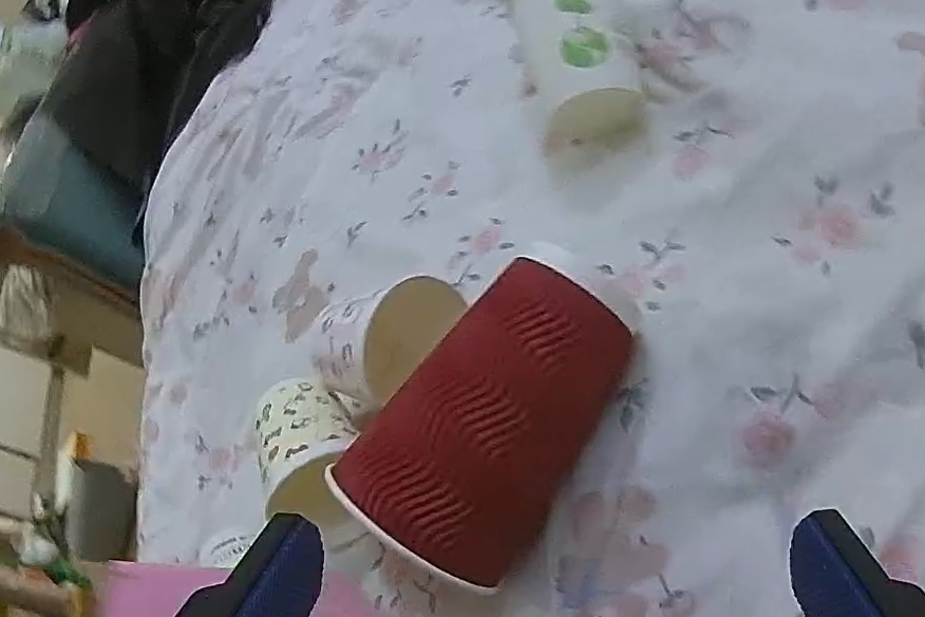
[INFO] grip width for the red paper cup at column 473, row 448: 7.2 centimeters.
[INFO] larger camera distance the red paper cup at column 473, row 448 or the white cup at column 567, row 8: The white cup.
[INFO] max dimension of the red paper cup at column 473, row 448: 12.7 centimeters.
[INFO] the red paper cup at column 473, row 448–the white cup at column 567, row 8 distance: 22.8 centimeters.
